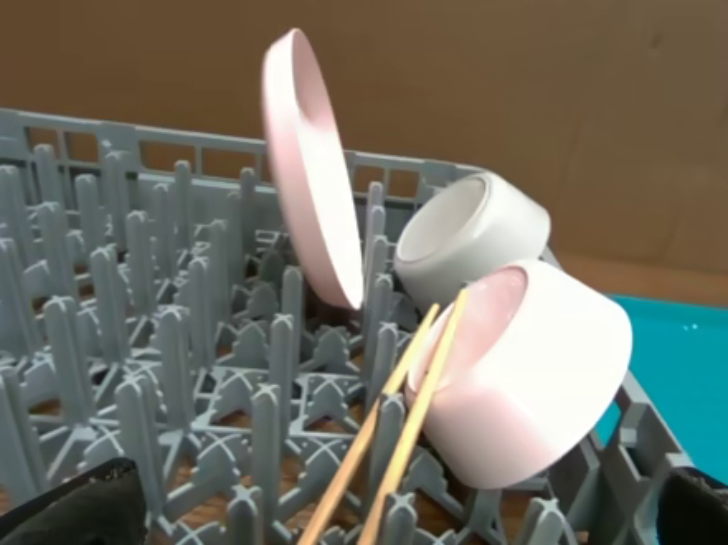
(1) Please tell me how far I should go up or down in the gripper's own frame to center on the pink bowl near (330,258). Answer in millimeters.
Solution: 39 mm down
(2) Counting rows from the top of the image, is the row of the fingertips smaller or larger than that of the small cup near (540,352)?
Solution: Larger
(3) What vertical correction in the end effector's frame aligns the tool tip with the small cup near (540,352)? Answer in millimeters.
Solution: 44 mm down
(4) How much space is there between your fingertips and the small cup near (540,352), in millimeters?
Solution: 137 mm
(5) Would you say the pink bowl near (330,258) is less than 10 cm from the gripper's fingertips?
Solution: No
